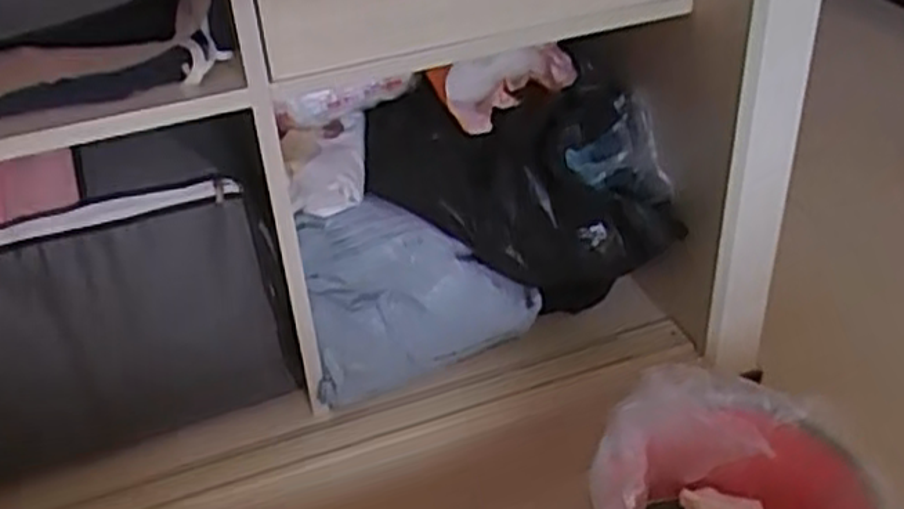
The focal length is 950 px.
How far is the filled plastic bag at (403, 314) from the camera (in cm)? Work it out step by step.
Edge pixels: (311, 302), (541, 302)
Real size ≈ 28.3 cm
Size in the image = 541 − 311 = 230 px
Distance from the camera = focal length × real size / size in the image = 950 × 28.3 / 230 = 116.9 cm
